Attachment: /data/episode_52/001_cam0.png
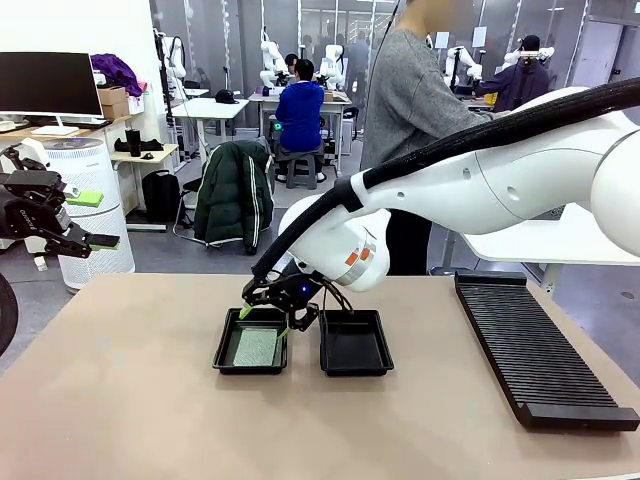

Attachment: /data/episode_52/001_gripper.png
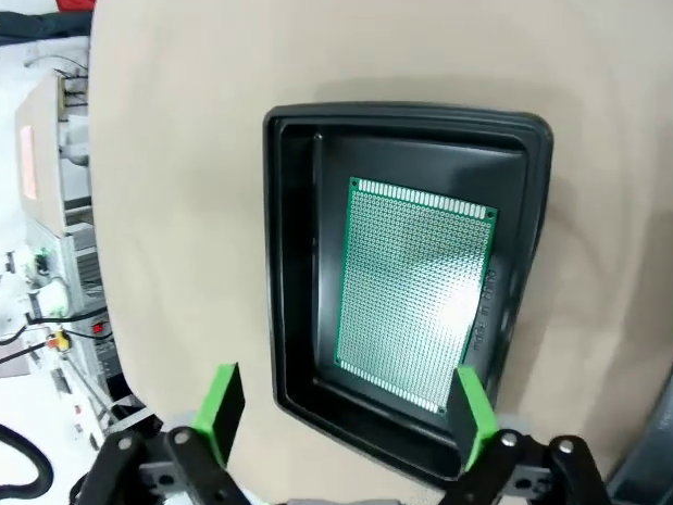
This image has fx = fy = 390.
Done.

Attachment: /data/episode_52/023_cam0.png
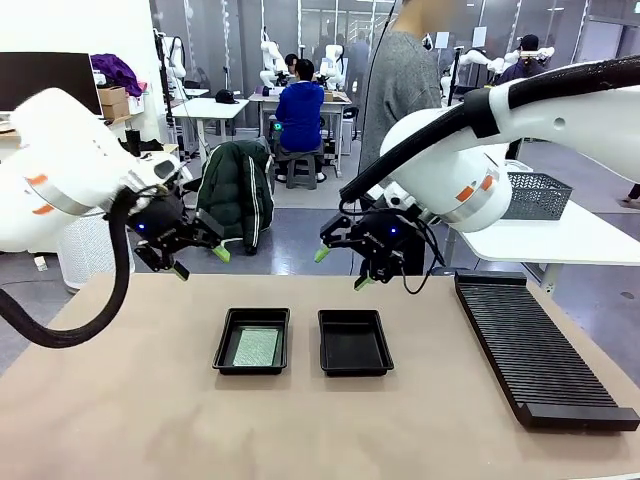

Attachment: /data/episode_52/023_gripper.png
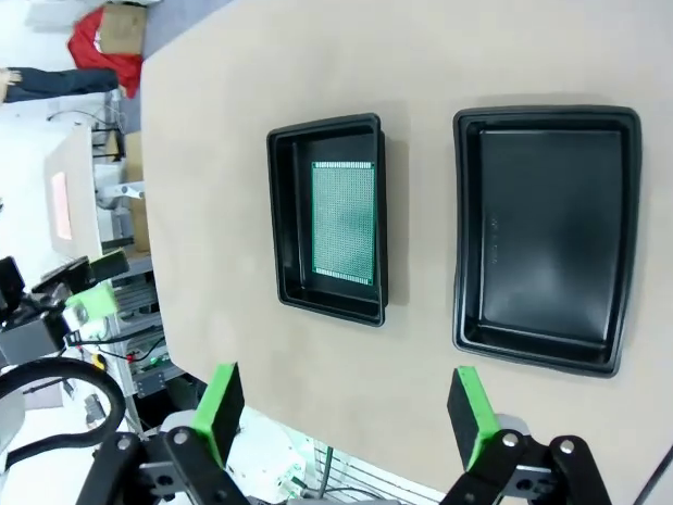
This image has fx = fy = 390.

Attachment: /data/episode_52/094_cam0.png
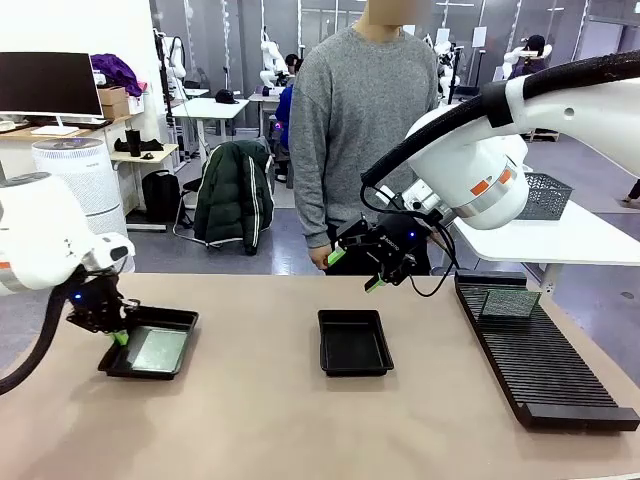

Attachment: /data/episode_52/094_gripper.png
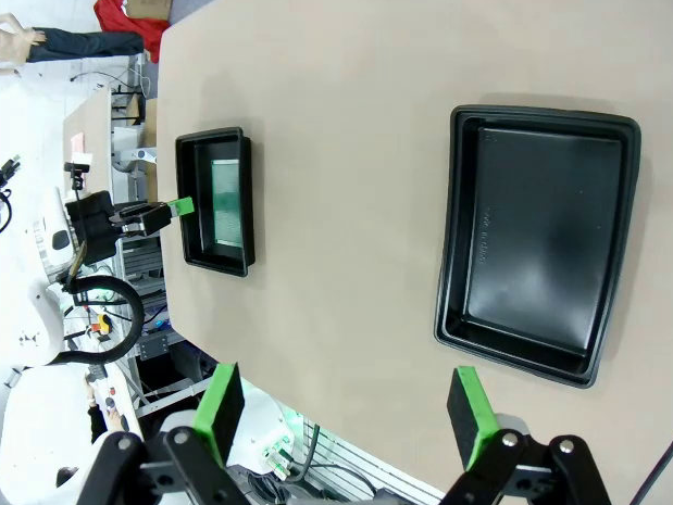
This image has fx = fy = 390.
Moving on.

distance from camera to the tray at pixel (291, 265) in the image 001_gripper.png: 22cm
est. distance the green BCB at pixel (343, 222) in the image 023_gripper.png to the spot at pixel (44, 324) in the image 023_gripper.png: 29cm
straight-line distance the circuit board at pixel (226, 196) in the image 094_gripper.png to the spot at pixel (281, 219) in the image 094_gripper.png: 11cm
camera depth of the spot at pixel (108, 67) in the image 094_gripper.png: 259cm
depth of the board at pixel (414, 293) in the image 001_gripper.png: 20cm
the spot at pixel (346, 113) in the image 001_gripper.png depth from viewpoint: 16cm
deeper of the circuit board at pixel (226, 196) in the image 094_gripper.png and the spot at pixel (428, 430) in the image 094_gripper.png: the circuit board at pixel (226, 196) in the image 094_gripper.png
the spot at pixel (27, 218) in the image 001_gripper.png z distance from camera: 158cm
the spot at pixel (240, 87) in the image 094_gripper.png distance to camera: 47cm
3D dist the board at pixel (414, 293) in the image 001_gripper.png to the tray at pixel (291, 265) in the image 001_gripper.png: 7cm
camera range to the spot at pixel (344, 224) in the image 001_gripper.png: 21cm
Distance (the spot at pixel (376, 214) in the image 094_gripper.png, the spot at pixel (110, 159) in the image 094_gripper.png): 139cm
